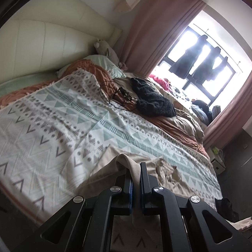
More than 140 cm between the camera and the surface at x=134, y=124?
No.
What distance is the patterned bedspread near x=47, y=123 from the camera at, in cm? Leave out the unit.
43.4
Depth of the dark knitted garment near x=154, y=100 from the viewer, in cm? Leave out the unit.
112.0
